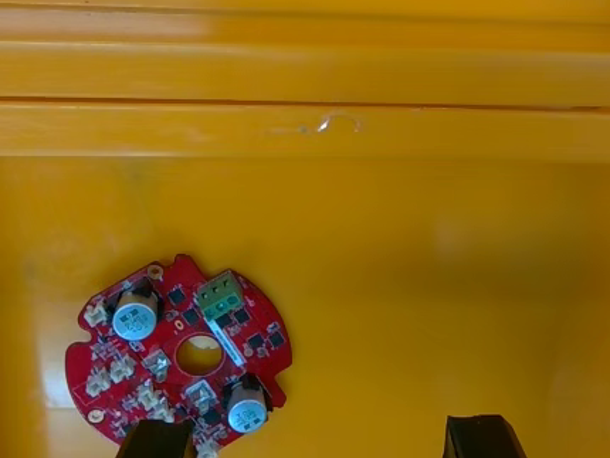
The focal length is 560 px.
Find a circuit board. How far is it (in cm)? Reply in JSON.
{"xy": [168, 384], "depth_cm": 23.5}
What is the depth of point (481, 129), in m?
0.153
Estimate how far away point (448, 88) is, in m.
0.149
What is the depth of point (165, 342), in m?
0.230
